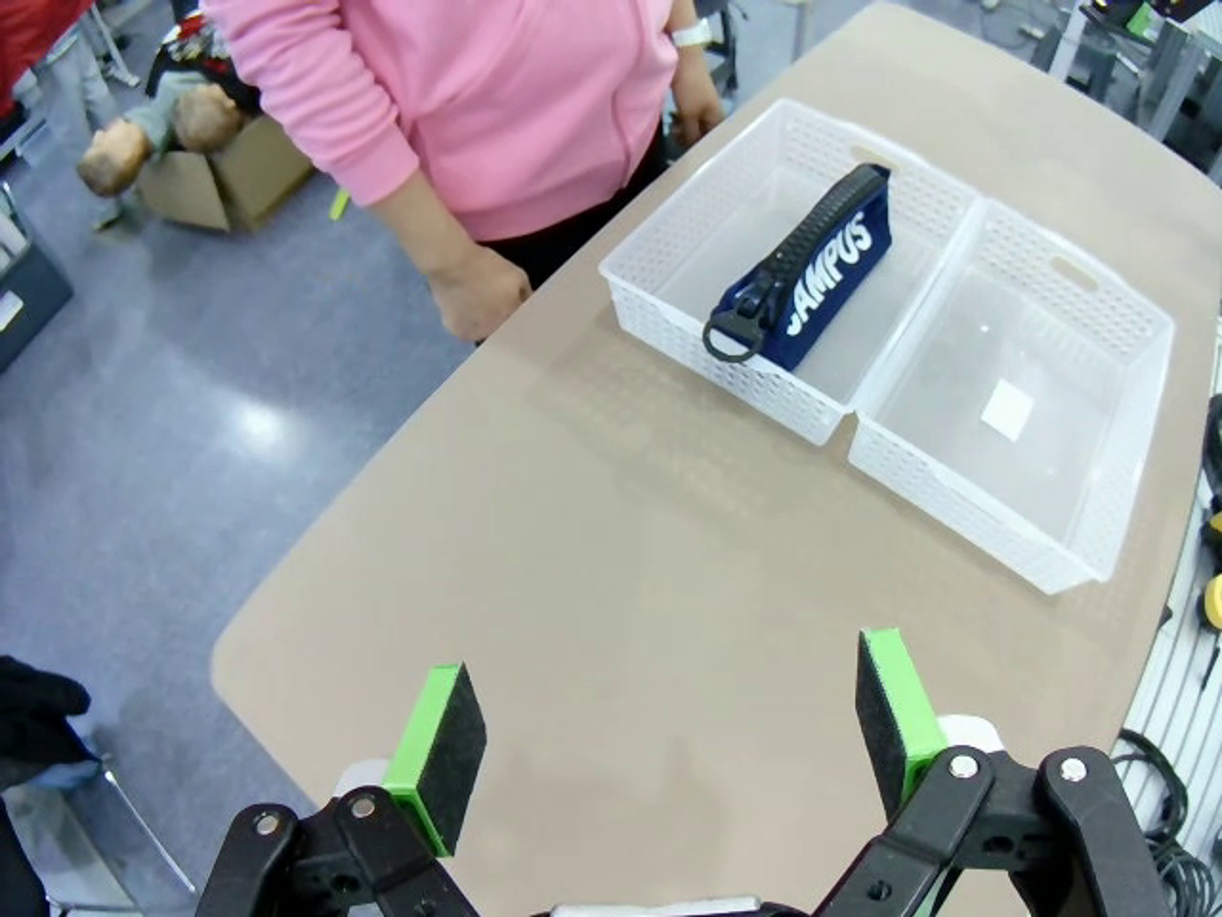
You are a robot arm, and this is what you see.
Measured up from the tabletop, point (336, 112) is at 6.3 inches.
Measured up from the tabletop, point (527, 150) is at 1.5 inches.
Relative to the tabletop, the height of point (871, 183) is 3.3 inches.
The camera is 18.2 inches above the tabletop.
